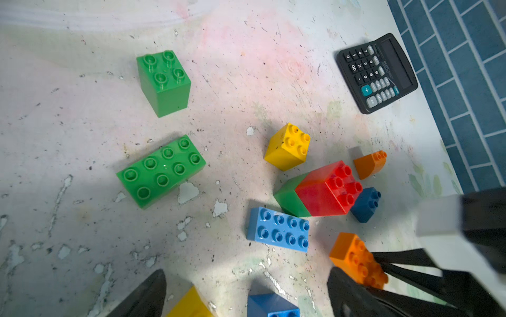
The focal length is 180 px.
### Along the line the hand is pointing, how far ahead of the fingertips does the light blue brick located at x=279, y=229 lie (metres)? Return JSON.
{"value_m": 0.072}

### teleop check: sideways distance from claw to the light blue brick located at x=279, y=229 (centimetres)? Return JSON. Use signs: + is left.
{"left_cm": -3.3}

